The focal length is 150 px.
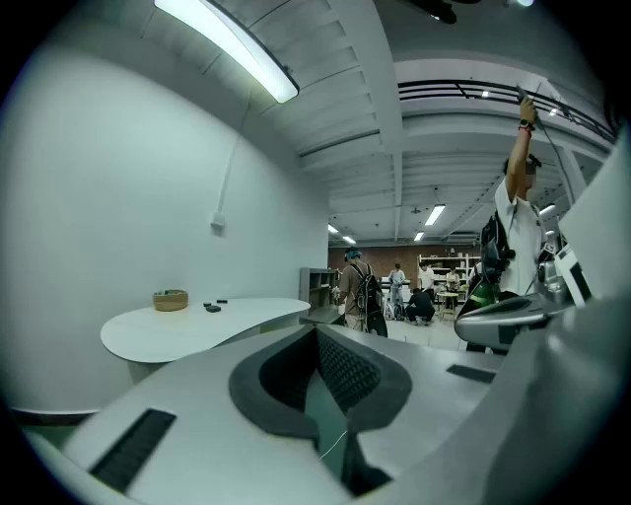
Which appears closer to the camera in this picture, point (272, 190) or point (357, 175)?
point (272, 190)

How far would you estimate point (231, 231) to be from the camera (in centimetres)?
110.0

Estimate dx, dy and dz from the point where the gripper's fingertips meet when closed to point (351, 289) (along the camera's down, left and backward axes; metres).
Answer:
(0.443, -0.476, -1.827)

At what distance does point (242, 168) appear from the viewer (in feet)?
3.799

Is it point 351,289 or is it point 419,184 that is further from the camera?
point 419,184

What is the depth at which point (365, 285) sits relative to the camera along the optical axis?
71.15 inches

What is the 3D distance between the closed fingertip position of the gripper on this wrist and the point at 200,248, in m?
1.117

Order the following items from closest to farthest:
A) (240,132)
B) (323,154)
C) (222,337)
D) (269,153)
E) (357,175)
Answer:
(222,337) < (240,132) < (269,153) < (323,154) < (357,175)

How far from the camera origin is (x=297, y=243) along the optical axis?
1907 mm

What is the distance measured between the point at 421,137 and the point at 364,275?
178.8cm

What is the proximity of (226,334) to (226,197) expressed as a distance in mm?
1014

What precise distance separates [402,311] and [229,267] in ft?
14.654

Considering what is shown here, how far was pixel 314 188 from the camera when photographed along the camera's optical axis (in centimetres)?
232.1

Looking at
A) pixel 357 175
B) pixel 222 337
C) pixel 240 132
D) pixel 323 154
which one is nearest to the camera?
pixel 222 337

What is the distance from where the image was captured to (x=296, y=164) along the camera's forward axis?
1885 millimetres

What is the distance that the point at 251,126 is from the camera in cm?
119.2

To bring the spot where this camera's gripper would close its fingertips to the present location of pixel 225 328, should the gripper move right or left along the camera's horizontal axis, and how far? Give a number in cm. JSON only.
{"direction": "left", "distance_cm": 38.5}

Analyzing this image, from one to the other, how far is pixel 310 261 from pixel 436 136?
2.231 meters

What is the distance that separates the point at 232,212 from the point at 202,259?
1.461ft

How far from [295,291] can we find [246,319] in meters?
1.175

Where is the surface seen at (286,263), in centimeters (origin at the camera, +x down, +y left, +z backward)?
(13.1, 33.7, -170.4)

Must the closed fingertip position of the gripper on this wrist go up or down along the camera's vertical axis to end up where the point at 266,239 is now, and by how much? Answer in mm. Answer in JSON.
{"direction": "up", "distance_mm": 187}

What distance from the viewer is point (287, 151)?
1709 mm

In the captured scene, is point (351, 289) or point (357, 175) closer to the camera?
point (351, 289)

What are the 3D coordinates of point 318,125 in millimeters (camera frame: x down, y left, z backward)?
(-1486, -41, -1433)

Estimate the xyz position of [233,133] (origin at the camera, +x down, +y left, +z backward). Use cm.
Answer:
(-106.9, 73.7, -102.5)

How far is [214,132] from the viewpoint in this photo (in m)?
0.875
